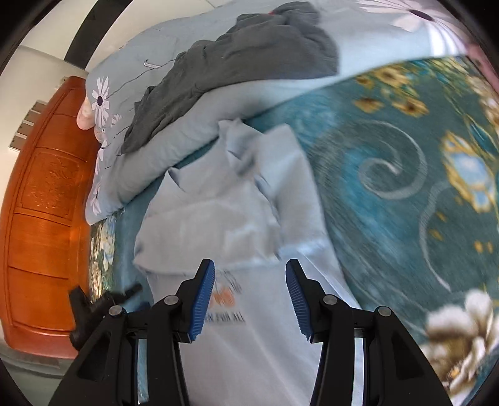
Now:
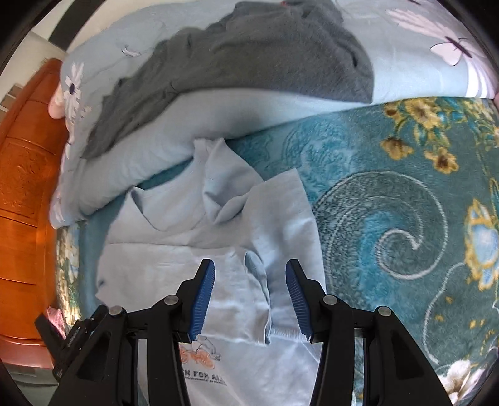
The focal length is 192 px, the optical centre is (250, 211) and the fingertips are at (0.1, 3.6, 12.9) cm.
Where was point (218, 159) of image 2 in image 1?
[235, 129]
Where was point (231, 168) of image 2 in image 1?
[245, 133]
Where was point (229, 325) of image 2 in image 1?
[248, 249]
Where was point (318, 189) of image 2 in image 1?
[310, 141]
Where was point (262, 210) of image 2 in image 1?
[268, 154]
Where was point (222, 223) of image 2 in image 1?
[241, 172]
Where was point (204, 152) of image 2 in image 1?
[226, 129]
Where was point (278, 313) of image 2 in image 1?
[287, 231]
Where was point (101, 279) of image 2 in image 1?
[138, 246]
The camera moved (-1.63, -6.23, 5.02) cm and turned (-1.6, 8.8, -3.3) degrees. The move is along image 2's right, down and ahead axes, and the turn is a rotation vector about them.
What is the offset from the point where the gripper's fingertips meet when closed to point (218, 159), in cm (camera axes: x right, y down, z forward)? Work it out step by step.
Match in image 1: (235, 129)
Lens distortion: too large to triangulate
Depth ≈ 16.1 cm
Right of the camera ≈ -2.8 cm
Down from the camera ≈ -4.5 cm
From the fingertips = (right, down, depth) - fingertips = (-2.8, -4.5, 16.1) - (0.1, 3.6, 12.9) = (-2.9, -8.1, 3.2) cm
Between the fingers? no
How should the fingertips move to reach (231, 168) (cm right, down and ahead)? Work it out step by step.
Match in image 1: (245, 133)
Lens distortion: too large to triangulate
Depth ≈ 16.0 cm
Right of the camera = (x - centre x) * depth / focal length = (231 - 250) * 16.0 / 192 = -1.6 cm
Down from the camera = (y - centre y) * depth / focal length = (168 - 211) * 16.0 / 192 = -3.6 cm
From the fingertips = (right, down, depth) - fingertips = (-1.6, -3.6, 16.0) - (0.1, 3.6, 12.9) = (-1.7, -7.2, 3.1) cm
Between the fingers? no
